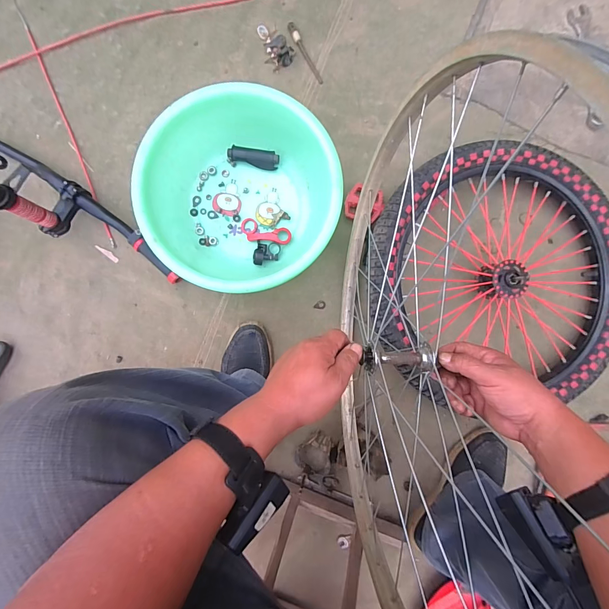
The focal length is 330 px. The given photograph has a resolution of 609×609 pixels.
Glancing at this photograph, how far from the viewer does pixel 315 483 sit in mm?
676

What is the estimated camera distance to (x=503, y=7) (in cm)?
66.7

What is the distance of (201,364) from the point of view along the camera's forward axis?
0.697 metres

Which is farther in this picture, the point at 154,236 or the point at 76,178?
the point at 76,178

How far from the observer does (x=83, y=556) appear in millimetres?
208

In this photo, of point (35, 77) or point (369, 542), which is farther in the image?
point (35, 77)

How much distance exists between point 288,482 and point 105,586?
54.0cm

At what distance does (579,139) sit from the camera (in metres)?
0.670

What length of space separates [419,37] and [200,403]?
0.810 meters

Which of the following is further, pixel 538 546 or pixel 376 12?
pixel 376 12

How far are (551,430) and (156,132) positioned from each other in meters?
0.684

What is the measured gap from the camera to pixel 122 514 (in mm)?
231

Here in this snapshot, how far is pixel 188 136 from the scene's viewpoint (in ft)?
1.983

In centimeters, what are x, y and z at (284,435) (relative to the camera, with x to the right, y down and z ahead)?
(-1.9, 12.2, 31.1)

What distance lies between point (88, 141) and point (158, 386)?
23.78 inches

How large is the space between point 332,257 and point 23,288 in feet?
2.153

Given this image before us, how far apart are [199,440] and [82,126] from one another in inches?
29.36

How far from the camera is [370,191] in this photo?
52.9cm

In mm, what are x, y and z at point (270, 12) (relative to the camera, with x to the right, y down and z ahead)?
(-69, -599, 679)

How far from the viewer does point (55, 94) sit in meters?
0.698

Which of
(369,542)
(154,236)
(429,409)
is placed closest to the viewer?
(369,542)

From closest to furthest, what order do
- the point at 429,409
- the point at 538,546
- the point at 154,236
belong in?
the point at 538,546 < the point at 154,236 < the point at 429,409

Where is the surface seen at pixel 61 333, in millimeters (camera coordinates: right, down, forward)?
(-514, 60, 702)
